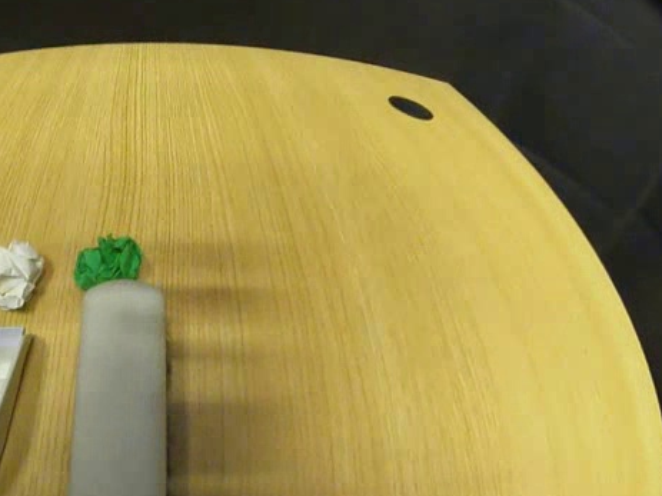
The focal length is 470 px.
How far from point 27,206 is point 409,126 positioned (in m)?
0.374

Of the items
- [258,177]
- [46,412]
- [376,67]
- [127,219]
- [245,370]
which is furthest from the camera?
[376,67]

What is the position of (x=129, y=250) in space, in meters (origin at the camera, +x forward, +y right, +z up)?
(0.213, -0.100, 0.000)

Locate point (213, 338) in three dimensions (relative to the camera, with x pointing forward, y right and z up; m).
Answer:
(0.217, -0.058, -0.051)

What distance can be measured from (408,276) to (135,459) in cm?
21.1

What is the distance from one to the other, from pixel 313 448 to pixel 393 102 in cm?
43.2

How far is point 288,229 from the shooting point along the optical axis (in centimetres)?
29.3

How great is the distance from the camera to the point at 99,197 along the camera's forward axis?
0.872 feet

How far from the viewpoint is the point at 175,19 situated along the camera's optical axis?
17.69 inches

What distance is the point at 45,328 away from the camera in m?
0.188

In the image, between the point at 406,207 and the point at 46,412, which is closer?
the point at 46,412

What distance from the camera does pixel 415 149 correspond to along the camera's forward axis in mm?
431

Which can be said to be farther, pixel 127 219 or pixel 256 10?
pixel 256 10

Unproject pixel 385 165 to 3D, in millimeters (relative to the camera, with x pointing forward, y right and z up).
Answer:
(390, 51, 80)

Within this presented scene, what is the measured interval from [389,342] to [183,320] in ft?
0.378

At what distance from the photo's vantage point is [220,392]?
0.197 m

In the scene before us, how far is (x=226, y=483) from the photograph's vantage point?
0.546 ft

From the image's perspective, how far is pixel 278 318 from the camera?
240 millimetres

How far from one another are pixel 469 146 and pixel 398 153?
0.416ft

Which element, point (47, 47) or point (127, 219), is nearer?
point (127, 219)

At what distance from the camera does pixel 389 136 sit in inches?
17.10

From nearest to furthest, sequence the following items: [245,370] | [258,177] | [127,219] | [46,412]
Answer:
[46,412], [245,370], [127,219], [258,177]

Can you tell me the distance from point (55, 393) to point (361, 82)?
0.498 metres
